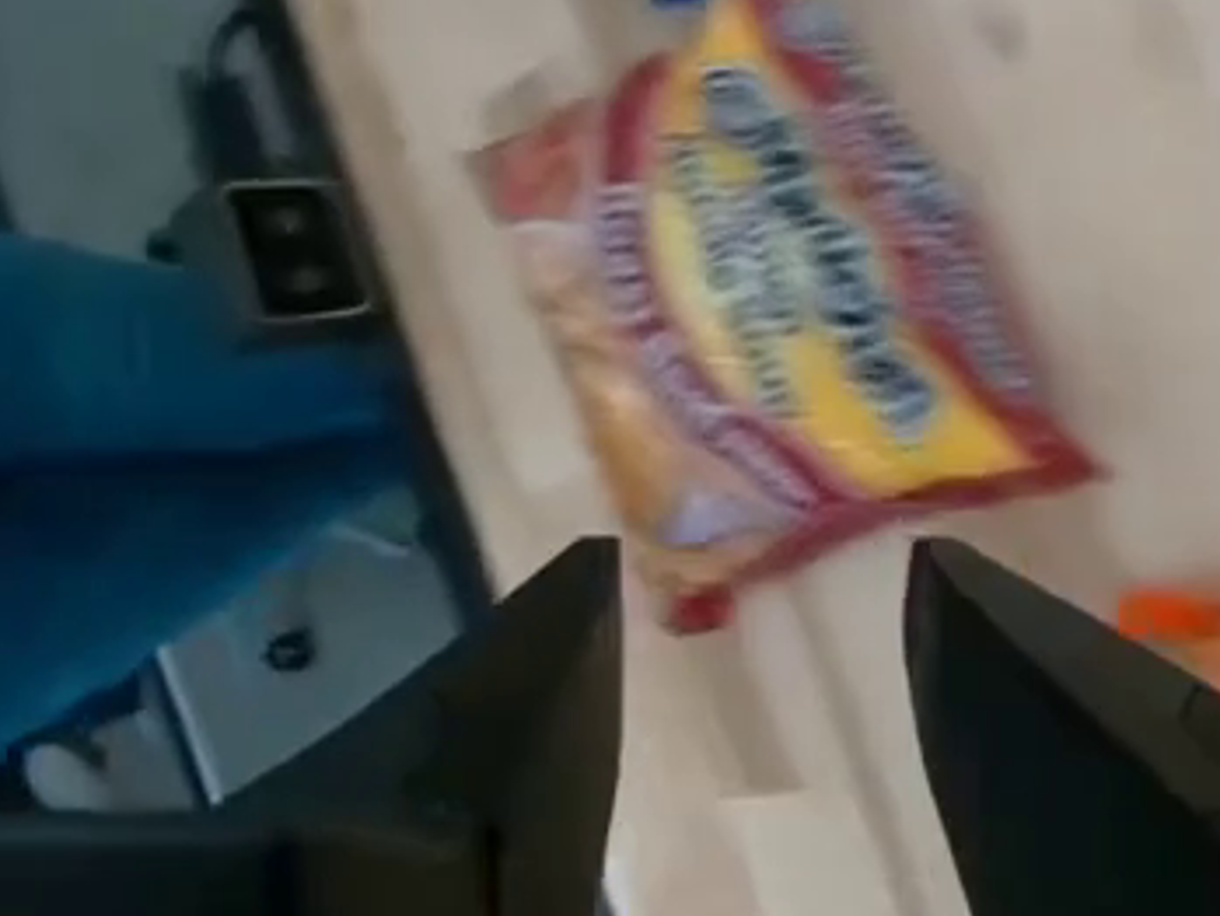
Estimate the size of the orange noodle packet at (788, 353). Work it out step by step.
Physical span ~ 11.5 cm
Edge pixels: (653, 60), (869, 526)
Apparent span = sqrt((869 - 653)**2 + (526 - 60)**2) = 514 px
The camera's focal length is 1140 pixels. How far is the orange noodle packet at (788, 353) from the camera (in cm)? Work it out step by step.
Distance = focal length * physical span / apparent span = 1140 * 11.5 / 514 = 25.5 cm
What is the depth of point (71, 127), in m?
1.680
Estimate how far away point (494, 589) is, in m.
0.352
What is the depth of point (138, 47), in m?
1.579
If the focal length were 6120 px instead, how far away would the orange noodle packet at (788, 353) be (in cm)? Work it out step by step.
Distance = focal length * physical span / apparent span = 6120 * 11.5 / 514 = 136.9 cm
